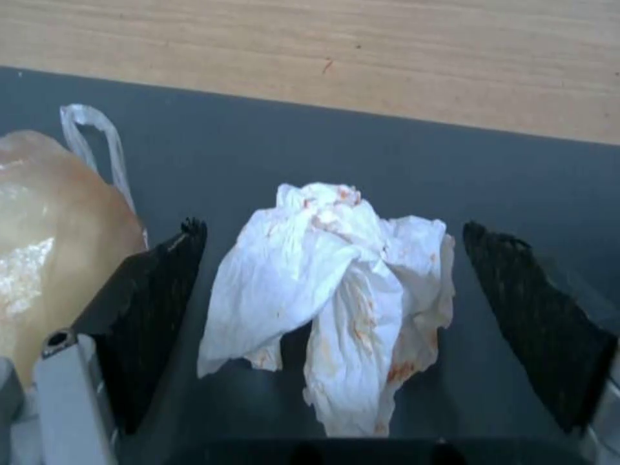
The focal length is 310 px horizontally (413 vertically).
<question>In this picture, how far from the camera is the spot at 555,232 (mm)?</question>
<answer>Approximately 169 millimeters.</answer>
<question>Which is further off, the spot at 336,309 or the spot at 154,201?</question>
<answer>The spot at 154,201, it's more distant.</answer>
<question>How far from the camera would you say the spot at 471,330 is (mm)?</question>
<answer>It's about 139 millimeters away.</answer>
